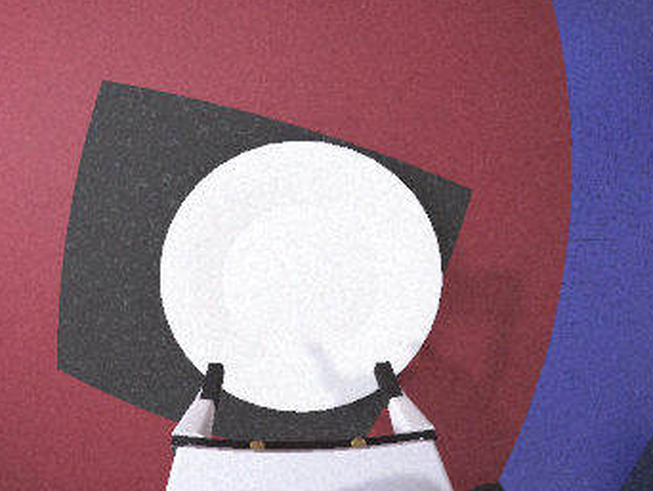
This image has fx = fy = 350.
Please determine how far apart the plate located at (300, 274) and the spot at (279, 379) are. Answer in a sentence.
The actual distance between the plate located at (300, 274) and the spot at (279, 379) is close to 9.1 cm.
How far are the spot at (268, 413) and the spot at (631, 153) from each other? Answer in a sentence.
The Euclidean distance from the spot at (268, 413) to the spot at (631, 153) measures 162.5 cm.
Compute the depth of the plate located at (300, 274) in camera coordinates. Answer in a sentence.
The camera is separated from the plate located at (300, 274) by 26.2 cm.
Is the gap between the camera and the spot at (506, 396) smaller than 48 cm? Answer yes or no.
yes
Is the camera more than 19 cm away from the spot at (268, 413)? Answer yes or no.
yes
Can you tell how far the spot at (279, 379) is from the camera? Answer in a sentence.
Judging by eye, the spot at (279, 379) is 27.0 cm from the camera.
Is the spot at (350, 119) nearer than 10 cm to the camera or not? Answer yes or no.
no
